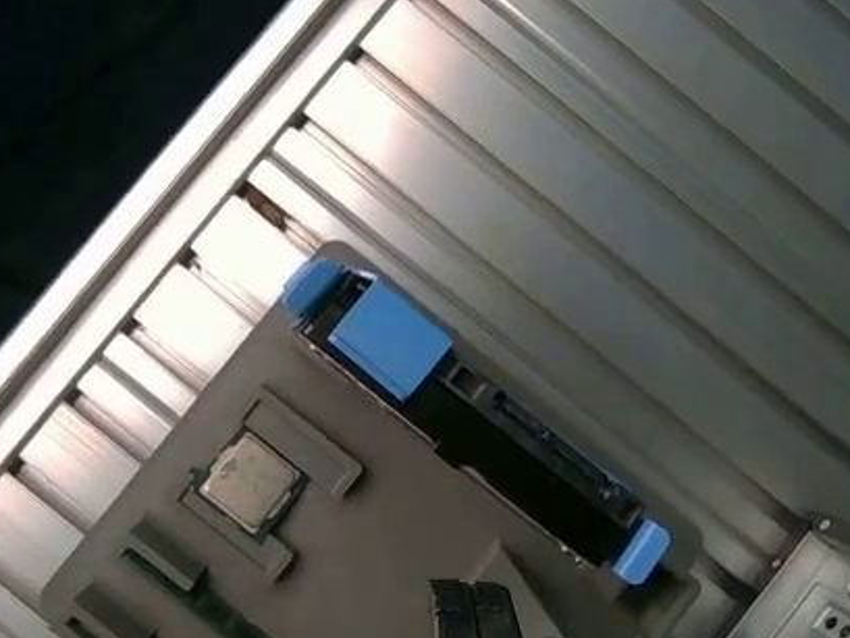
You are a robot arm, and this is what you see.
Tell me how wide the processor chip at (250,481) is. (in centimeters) 3.5 centimeters
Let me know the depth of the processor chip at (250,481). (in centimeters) 34.9 centimeters
